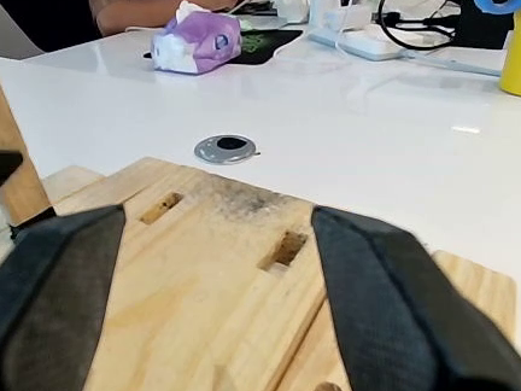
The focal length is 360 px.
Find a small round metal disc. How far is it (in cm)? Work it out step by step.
Location: (224, 149)
Edge pixels: (194, 149), (255, 149)
Apparent span = 255 - 194 = 61 px
Real span ≈ 5.7 cm
Distance = focal length × real span / apparent span = 360 × 5.7 / 61 = 33.6 cm
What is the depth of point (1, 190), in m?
0.184
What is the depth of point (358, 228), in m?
0.078
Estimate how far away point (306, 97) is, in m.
0.459
